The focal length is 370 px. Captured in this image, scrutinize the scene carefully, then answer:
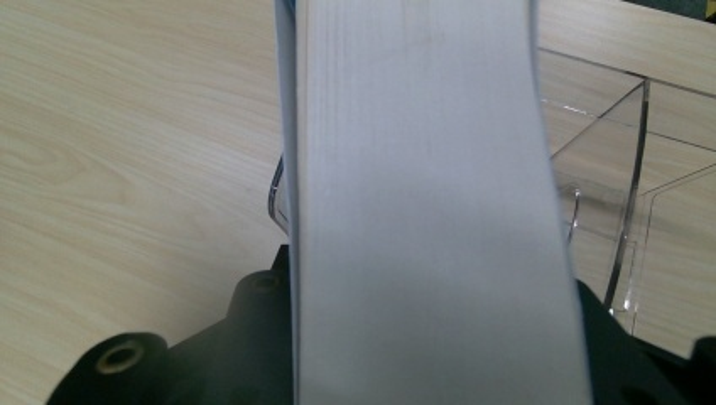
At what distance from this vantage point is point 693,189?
301mm

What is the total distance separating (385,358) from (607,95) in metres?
0.23

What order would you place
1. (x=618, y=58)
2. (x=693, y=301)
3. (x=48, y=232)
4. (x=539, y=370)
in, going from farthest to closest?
1. (x=618, y=58)
2. (x=48, y=232)
3. (x=693, y=301)
4. (x=539, y=370)

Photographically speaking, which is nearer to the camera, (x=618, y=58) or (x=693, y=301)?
(x=693, y=301)

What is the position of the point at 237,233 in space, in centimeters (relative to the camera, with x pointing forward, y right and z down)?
(30.2, -9.9, 2.6)

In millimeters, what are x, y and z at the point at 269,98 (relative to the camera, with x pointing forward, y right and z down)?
(337, -81, -95)

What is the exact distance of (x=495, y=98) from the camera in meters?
0.07

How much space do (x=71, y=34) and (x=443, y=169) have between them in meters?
0.45

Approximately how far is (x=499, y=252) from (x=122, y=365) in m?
0.07

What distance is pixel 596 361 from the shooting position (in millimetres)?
62

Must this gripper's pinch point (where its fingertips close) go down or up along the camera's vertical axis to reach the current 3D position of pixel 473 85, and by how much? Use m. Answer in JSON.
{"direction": "up", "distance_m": 0.030}

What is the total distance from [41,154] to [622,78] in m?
0.45

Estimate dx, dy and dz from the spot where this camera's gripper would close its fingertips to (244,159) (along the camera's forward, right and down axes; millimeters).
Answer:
(209, -108, -44)

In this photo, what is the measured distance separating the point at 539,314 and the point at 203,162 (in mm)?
312

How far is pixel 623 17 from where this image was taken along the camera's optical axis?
0.36 meters

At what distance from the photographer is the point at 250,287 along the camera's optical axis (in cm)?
8.2

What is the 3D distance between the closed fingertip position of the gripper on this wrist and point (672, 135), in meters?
0.23

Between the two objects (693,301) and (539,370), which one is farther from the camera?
(693,301)

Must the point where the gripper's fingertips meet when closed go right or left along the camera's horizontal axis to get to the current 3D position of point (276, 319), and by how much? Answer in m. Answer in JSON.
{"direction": "left", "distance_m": 0.025}

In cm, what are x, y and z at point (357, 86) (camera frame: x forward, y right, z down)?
(7.4, 0.0, -2.3)

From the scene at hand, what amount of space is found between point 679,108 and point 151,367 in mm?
272

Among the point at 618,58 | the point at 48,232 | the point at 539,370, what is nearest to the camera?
the point at 539,370

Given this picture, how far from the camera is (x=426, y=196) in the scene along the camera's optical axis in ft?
0.23

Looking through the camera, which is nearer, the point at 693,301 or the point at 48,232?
the point at 693,301

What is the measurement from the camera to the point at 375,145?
7.1cm

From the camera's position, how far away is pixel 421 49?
7.6cm

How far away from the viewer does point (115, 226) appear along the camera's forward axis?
1.010 feet
